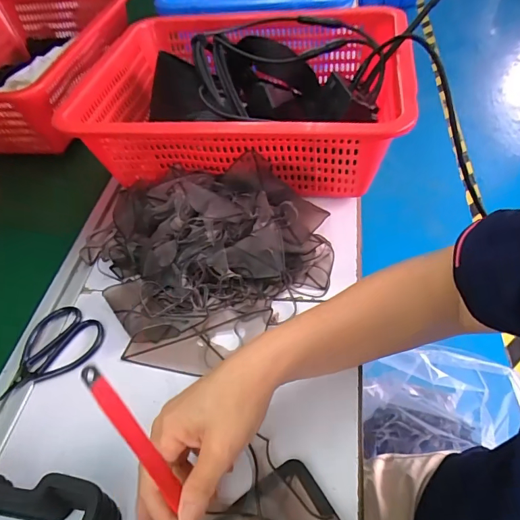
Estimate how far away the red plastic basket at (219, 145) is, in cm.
51.3
